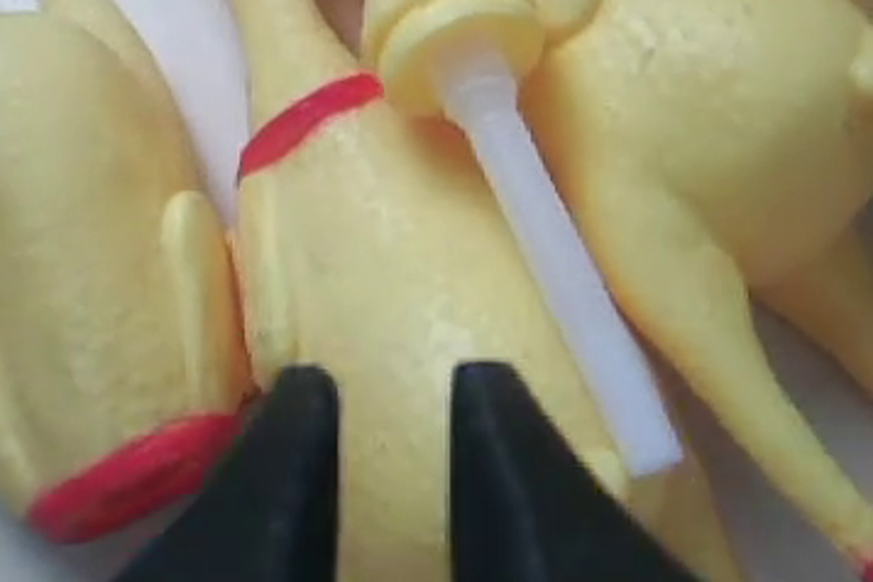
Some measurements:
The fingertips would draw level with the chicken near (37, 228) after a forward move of 0.141 meters.
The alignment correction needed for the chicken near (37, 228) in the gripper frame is 0.078 meters to the left and 0.040 meters down.
